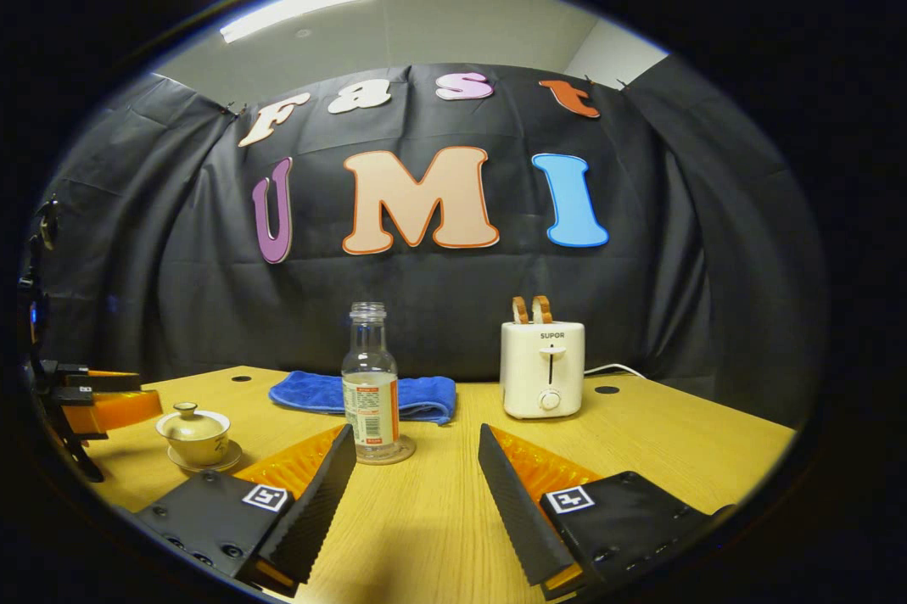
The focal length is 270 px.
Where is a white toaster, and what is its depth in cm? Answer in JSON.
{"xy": [543, 369], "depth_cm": 34.7}
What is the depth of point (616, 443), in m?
0.235
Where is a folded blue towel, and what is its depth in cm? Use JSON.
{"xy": [322, 394], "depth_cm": 43.0}
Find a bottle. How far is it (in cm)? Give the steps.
Location: (372, 391)
Opposite edges: (343, 389), (397, 378)
Size in the image = √((397 − 343)² + (389 − 378)²) = 55 px
Actual size ≈ 5.8 cm
Depth = focal length × actual size / size in the image = 270 × 5.8 / 55 = 28.5 cm
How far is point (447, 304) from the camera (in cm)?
59.9
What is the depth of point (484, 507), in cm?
17.2
